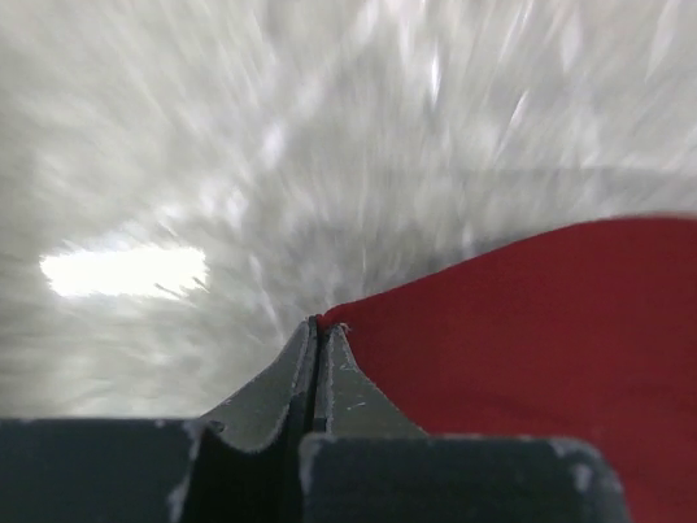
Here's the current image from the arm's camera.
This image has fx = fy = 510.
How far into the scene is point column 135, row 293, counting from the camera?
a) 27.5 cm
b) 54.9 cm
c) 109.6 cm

a

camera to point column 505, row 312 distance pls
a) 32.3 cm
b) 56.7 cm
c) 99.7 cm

a

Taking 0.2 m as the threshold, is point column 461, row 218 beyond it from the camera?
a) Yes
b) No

a

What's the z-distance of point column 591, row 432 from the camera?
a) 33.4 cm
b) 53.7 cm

a

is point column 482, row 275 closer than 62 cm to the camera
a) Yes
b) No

a

